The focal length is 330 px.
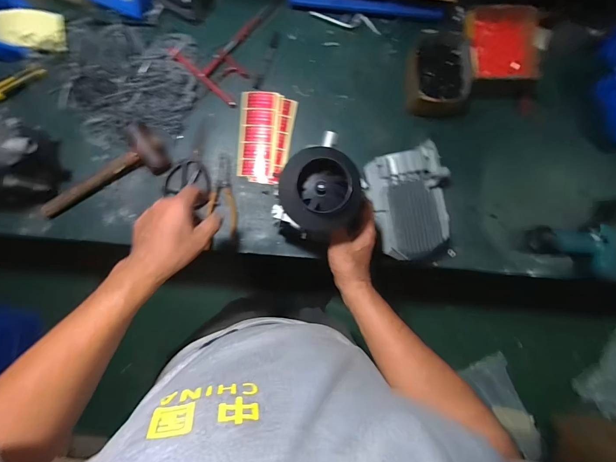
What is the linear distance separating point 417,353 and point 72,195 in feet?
2.327

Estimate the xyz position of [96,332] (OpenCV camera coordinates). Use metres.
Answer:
(-0.217, 0.103, 0.341)

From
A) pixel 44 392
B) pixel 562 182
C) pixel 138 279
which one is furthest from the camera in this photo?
pixel 562 182

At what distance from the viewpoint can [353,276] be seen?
0.478m

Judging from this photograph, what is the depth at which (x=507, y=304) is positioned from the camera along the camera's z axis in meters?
1.445

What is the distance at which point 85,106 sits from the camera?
2.189 ft

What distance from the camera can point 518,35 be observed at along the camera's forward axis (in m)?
0.672

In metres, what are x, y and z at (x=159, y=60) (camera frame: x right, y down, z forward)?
(-0.320, -0.367, 0.689)

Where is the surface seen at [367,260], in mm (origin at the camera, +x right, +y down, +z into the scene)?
(88, 42, 496)

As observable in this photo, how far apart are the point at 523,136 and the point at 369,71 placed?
0.369 meters

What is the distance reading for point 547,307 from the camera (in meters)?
1.434

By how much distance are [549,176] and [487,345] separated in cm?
91.0

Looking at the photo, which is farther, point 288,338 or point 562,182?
point 562,182

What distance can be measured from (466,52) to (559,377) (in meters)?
1.526

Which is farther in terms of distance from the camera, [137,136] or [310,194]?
[137,136]

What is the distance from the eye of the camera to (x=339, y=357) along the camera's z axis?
0.357m

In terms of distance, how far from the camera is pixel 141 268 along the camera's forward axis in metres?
0.389

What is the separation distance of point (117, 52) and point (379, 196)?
61.1 cm

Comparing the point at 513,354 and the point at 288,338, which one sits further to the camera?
the point at 513,354

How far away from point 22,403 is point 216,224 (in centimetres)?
26.5

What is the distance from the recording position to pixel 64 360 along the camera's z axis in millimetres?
322

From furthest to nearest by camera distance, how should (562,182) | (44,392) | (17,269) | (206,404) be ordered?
(17,269) → (562,182) → (44,392) → (206,404)

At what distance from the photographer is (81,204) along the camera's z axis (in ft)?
2.260
